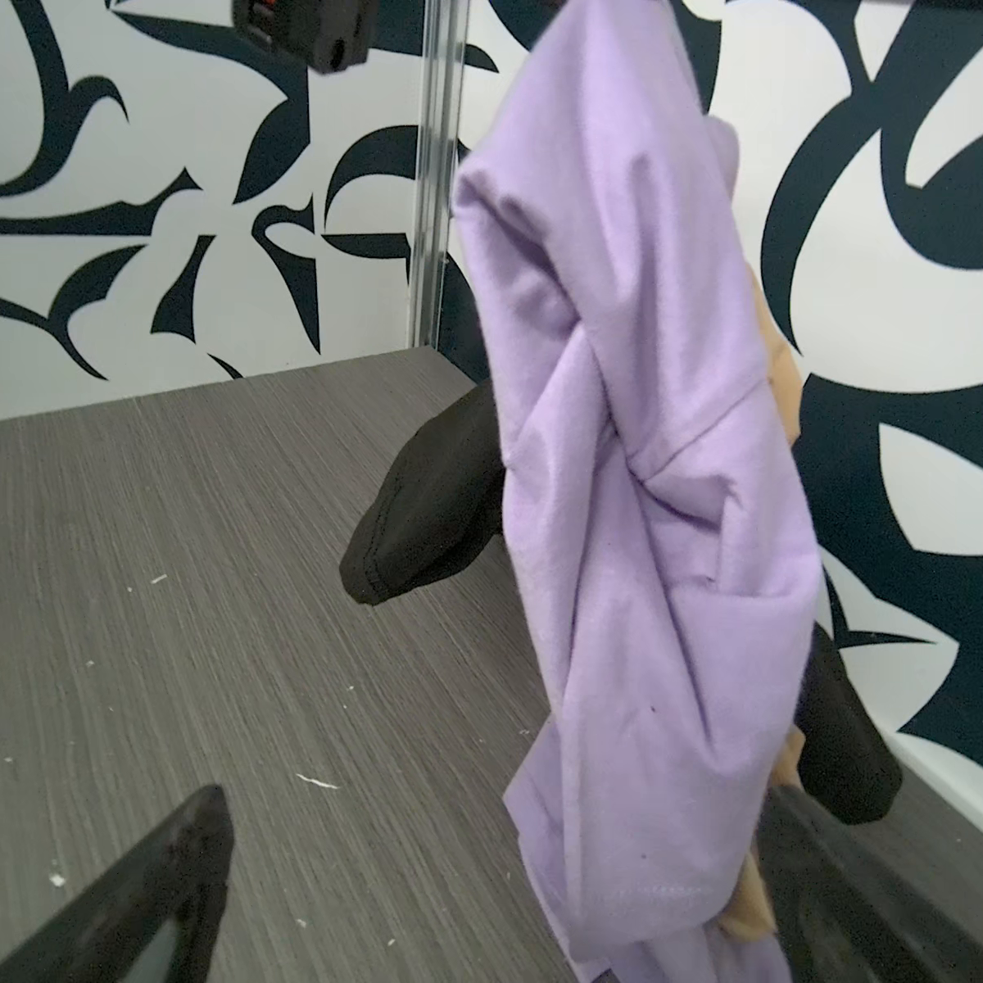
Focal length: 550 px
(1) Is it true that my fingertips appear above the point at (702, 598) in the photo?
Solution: no
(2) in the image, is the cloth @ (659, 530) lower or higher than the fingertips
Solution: higher
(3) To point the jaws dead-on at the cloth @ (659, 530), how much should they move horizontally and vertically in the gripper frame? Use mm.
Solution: right: 44 mm / up: 12 mm
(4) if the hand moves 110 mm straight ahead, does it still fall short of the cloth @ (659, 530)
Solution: no
